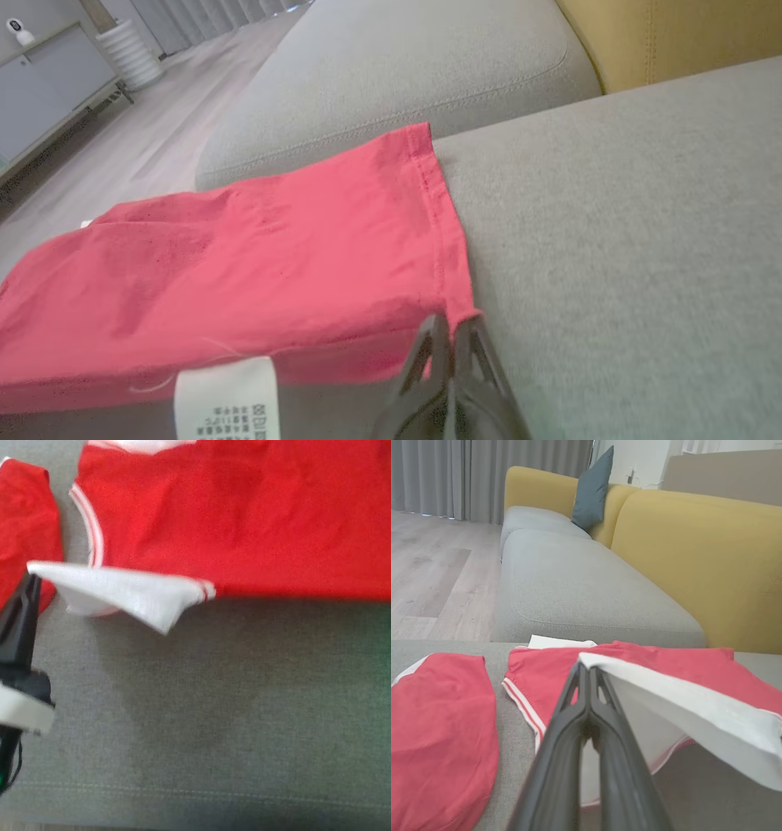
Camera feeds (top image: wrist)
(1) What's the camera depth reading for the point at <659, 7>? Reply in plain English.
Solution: The depth at the point at <659, 7> is 396 mm.
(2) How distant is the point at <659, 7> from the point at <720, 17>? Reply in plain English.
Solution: Measured point to point, the point at <720, 17> and the point at <659, 7> are 55 mm apart.
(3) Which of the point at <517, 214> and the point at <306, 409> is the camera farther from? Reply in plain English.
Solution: Depth comparison of the point at <517, 214> and the point at <306, 409>: the farther is the point at <517, 214>.
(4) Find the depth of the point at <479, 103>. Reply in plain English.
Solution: Seen from the camera, the point at <479, 103> lies at a depth of 515 mm.
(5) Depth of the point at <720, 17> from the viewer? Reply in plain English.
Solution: The range from the camera to the point at <720, 17> is 376 mm.
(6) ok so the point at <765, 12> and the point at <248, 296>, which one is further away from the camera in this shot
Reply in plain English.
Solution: From the camera's viewpoint, the farther of the point at <765, 12> and the point at <248, 296> is the point at <765, 12>.
